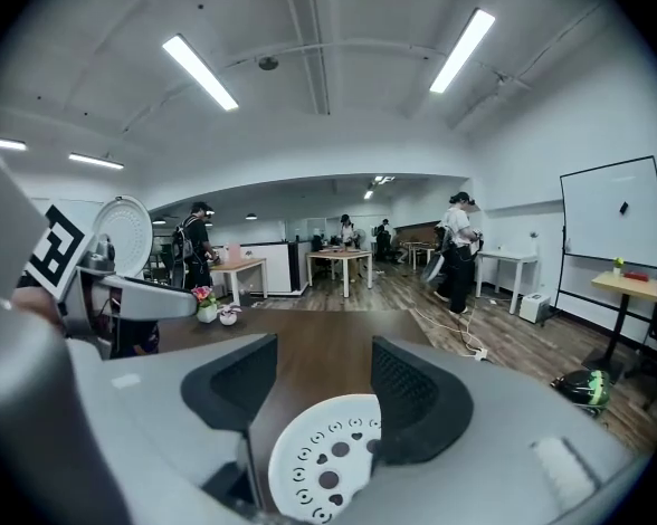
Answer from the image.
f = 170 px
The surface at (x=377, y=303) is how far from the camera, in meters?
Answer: 2.53 m.
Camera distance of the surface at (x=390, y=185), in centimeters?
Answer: 513 cm.
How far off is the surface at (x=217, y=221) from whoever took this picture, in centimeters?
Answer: 551 cm.
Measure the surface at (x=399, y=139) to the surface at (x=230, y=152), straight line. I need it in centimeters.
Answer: 319 cm.
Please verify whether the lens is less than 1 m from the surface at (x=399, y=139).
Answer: No.
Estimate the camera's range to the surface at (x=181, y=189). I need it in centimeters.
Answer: 283 cm.
